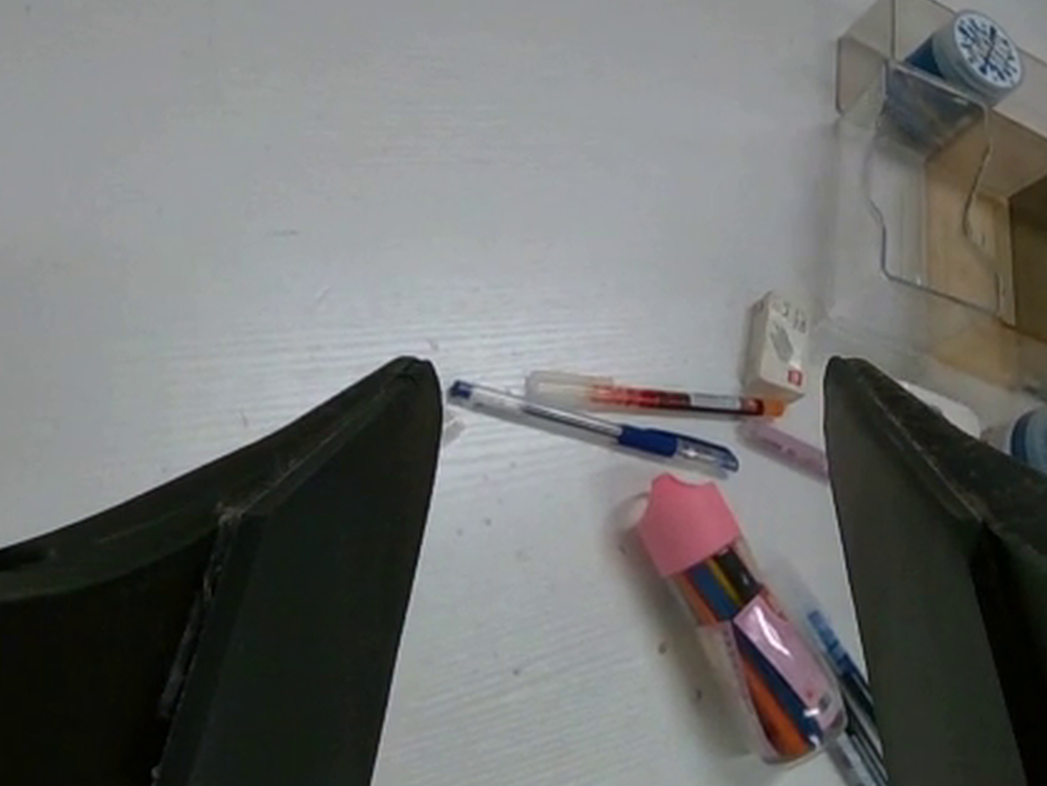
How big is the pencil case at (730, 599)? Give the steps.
Real span ≈ 13.2 cm
Endpoints: (664, 476), (813, 752)
Span in the image = √((813 − 664)² + (752 − 476)²) = 314 px
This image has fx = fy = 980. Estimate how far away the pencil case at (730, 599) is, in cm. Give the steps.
Distance = focal length × real span ÷ span in the image = 980 × 13.2 ÷ 314 = 41.2 cm
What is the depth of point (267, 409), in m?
0.402
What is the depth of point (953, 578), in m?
0.084
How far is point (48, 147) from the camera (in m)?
0.403
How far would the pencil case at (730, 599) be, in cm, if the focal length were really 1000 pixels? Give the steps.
Distance = focal length × real span ÷ span in the image = 1000 × 13.2 ÷ 314 = 42.0 cm
